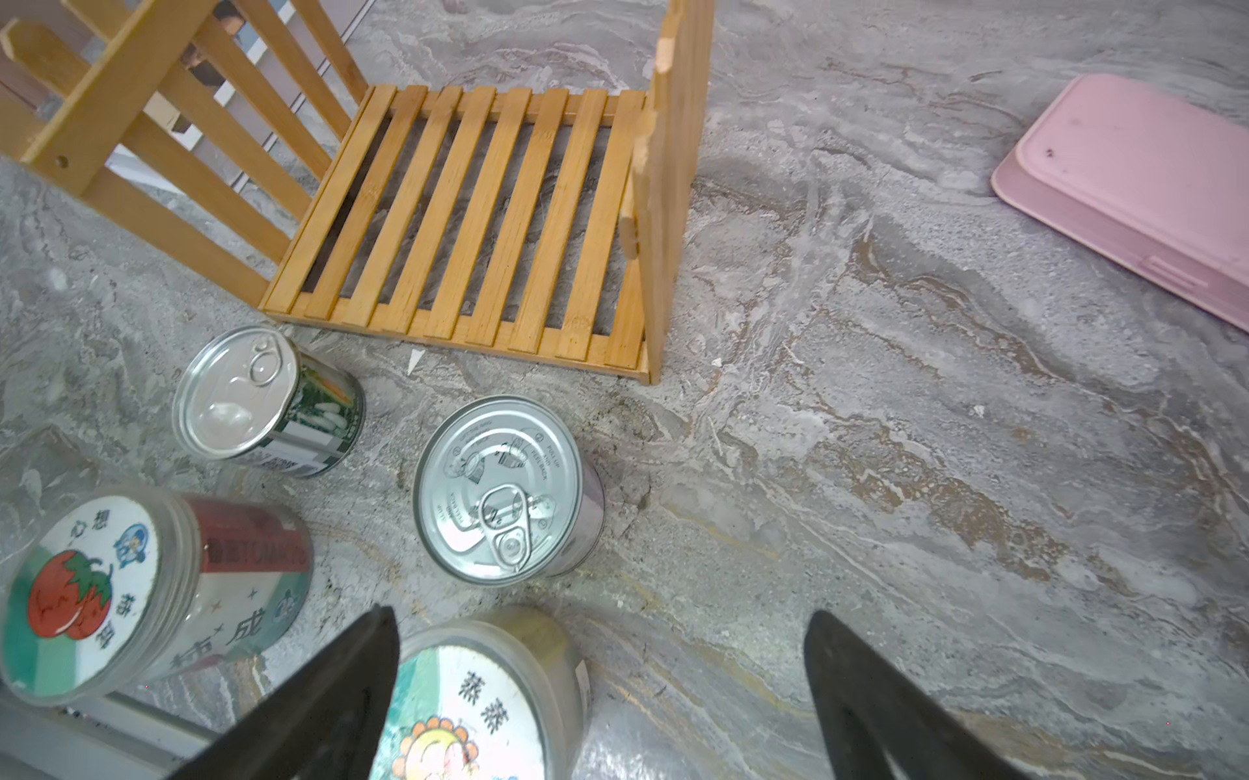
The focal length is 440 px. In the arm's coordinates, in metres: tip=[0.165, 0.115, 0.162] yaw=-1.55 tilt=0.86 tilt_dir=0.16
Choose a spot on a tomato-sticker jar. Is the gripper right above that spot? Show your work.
Tomato-sticker jar: at (89, 593)
Going straight down, the gripper lands at: (647, 597)
Offset right in the image ≈ -0.231 m
Offset up in the image ≈ 0.002 m
Image right, in the arm's axes = (cos(yaw), sin(yaw)) = (cos(-1.55), sin(-1.55)) = (0.021, -1.000)
Image up, in the arm's axes = (-sin(yaw), cos(yaw)) = (1.000, 0.021)
Move = offset right · image right + offset up · image up = -0.231 · (0.021, -1.000) + 0.002 · (1.000, 0.021) = (-0.003, 0.231) m
New position = tip + move = (0.165, 0.115) + (-0.003, 0.231) = (0.162, 0.346) m
Length of the move = √((-0.003)² + 0.231²) = 0.231 m
Lined up (within 0.02 m)? 0.231 ≥ 0.02, so no
